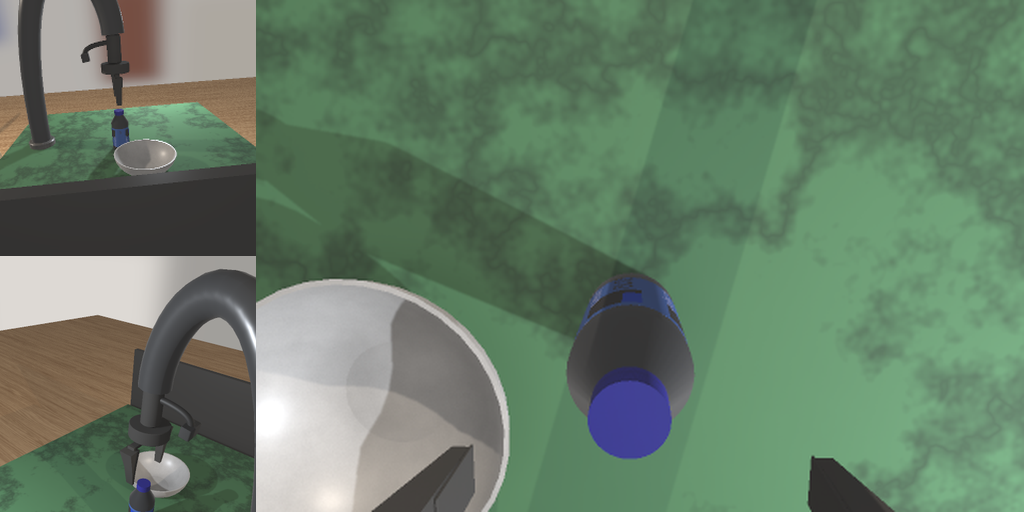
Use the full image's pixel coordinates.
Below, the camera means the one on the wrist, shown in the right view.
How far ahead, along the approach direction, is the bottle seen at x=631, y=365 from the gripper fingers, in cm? About 4.8 centimetres.
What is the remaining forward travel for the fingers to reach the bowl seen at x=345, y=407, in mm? About 157 millimetres.
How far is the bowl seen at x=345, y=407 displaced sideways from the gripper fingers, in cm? 19.5 centimetres left.
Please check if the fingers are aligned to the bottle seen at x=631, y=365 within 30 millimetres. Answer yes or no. Yes.
